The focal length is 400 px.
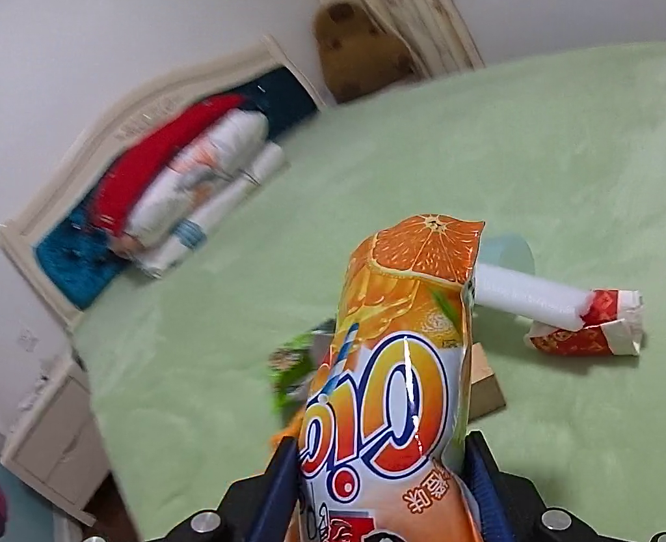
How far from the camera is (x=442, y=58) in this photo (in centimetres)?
202.2

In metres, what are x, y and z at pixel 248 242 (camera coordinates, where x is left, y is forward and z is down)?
(0.201, 0.937, -0.071)

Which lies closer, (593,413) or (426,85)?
(593,413)

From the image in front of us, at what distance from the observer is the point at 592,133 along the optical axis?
50.0 centimetres

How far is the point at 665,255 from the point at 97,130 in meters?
2.038

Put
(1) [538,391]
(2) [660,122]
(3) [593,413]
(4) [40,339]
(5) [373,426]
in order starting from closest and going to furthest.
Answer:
(5) [373,426]
(3) [593,413]
(1) [538,391]
(2) [660,122]
(4) [40,339]

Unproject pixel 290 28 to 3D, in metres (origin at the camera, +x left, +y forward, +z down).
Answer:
(0.304, 2.151, -1.519)

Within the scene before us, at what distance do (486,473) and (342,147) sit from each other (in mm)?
1236

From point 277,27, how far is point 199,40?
19.83 inches

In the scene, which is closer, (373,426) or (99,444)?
(373,426)

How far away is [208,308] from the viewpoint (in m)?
0.715

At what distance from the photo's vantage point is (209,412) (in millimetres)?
426

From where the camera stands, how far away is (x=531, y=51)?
5.731 ft

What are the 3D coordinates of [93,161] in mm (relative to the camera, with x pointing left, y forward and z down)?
(1104, 1570, -551)

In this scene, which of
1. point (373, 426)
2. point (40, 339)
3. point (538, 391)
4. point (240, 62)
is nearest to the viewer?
point (373, 426)

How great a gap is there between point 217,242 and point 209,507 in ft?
2.989

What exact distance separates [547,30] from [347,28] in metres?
1.133

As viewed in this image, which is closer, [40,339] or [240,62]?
[40,339]

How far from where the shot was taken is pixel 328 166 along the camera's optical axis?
1.131 meters

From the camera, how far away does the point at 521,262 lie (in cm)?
30.4

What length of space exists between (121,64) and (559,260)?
211.1cm

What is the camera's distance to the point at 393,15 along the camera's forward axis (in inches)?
80.58

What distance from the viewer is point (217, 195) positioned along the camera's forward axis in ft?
4.391
